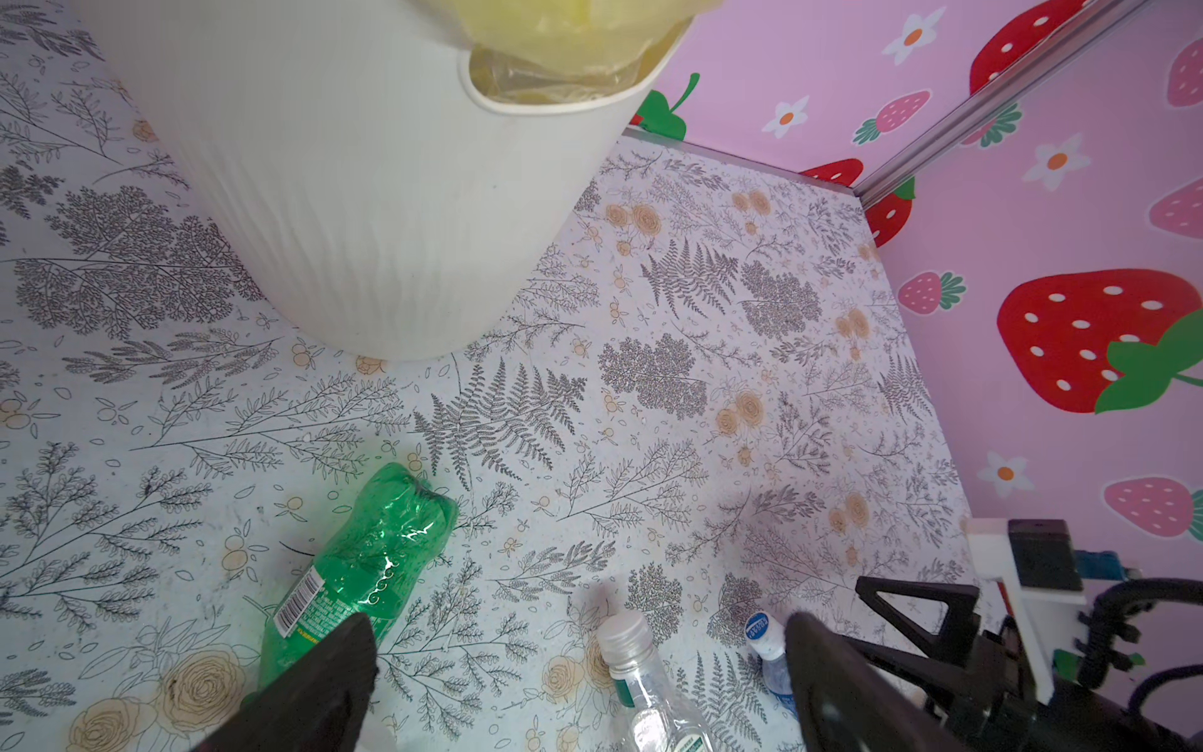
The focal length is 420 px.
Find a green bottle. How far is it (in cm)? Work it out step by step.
Position in the image: (365, 570)
Endpoints: (312, 563), (394, 622)
Span in the image = sqrt((394 - 312)**2 + (622 - 563)**2) = 101 px
Physical span ~ 5.6 cm
Distance = focal length * physical span / span in the image = 420 * 5.6 / 101 = 23.3 cm
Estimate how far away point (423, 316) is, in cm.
26.7
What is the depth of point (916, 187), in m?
0.708
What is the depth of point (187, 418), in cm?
27.6
